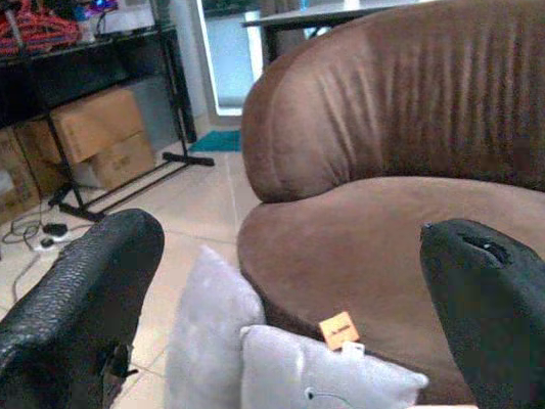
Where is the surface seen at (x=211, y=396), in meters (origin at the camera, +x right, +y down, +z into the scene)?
(-0.102, 0.320, 0.693)

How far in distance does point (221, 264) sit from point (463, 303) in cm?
73.2

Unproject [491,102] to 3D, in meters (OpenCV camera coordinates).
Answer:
(0.448, -0.209, 0.871)

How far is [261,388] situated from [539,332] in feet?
1.926

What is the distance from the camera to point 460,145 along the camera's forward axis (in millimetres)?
914

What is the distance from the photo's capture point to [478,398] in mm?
83

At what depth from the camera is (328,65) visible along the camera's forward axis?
3.058 feet

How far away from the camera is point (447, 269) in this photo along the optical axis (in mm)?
91

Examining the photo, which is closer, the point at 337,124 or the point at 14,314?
the point at 14,314

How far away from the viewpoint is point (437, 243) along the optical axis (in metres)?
0.094

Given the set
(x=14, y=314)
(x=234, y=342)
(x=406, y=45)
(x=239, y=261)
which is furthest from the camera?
(x=406, y=45)

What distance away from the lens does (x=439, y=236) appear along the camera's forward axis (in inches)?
3.68

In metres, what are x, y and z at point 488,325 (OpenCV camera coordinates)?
(0.039, 0.022, 0.077)

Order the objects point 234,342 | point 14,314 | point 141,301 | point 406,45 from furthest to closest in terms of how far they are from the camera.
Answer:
point 406,45 > point 234,342 > point 141,301 > point 14,314

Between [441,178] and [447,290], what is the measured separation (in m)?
0.924

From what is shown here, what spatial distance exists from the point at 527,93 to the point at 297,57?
0.468m

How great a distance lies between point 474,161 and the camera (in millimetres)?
912

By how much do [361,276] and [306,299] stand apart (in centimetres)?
9.2

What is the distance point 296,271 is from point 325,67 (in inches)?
18.94

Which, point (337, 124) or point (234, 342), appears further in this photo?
point (337, 124)

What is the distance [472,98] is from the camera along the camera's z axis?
0.887 m

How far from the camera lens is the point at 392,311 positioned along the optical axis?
593 millimetres

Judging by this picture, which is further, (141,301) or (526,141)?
(526,141)
